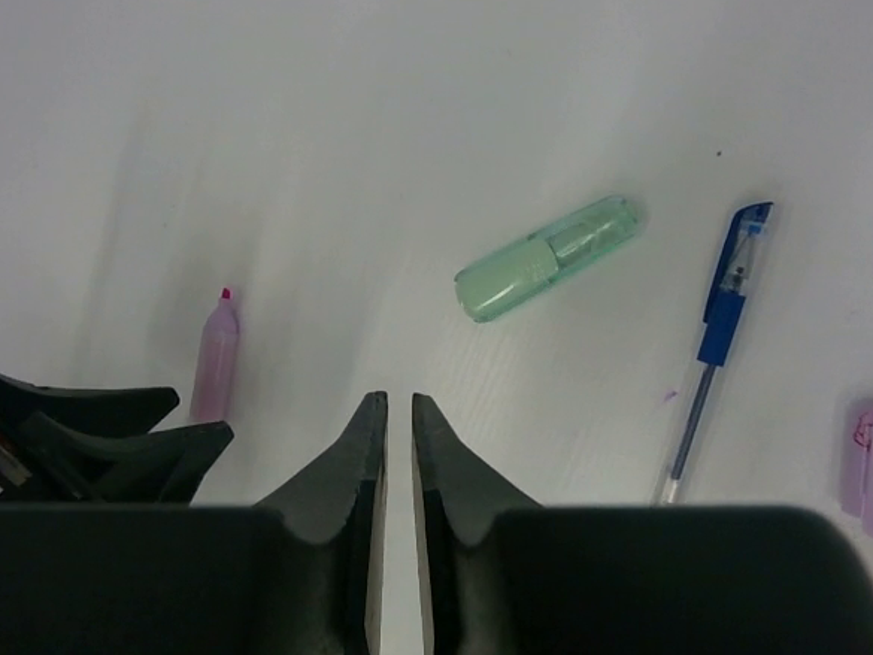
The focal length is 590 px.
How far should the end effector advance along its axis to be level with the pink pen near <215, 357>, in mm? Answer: 136
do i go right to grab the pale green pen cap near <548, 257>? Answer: yes
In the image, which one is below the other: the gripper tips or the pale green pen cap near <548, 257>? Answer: the gripper tips
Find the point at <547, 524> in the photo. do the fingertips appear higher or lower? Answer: higher
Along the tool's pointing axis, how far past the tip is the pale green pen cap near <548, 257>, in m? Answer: 0.108
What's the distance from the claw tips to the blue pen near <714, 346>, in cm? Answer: 14.8
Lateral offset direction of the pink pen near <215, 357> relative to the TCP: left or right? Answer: left
